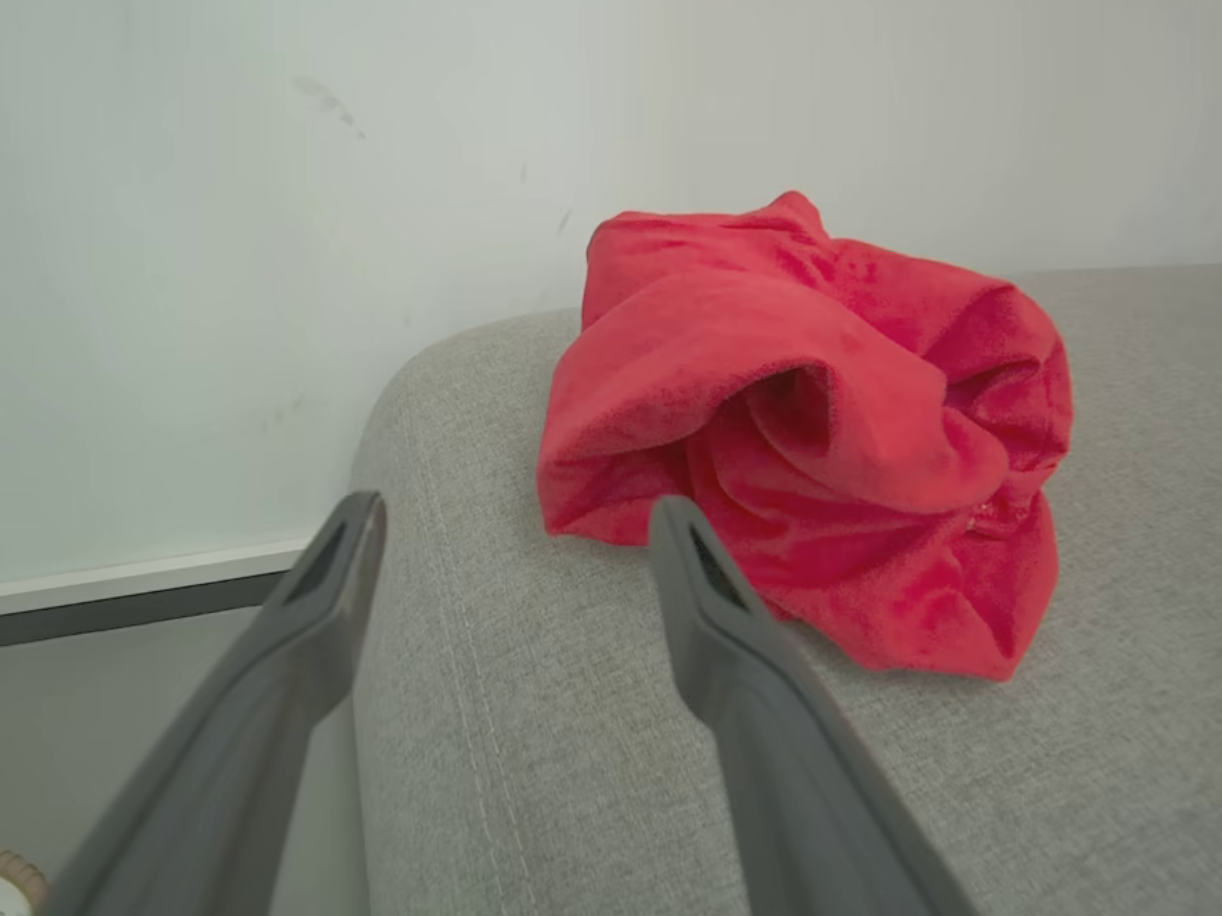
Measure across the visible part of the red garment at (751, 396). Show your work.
Actual size ~ 15.6 cm
Edge pixels: (583, 325), (1050, 523)
Size in the image = sqrt((1050 - 583)**2 + (523 - 325)**2) = 507 px
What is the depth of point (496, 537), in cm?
25.4
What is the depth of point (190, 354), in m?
0.493
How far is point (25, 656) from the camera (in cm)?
58.3
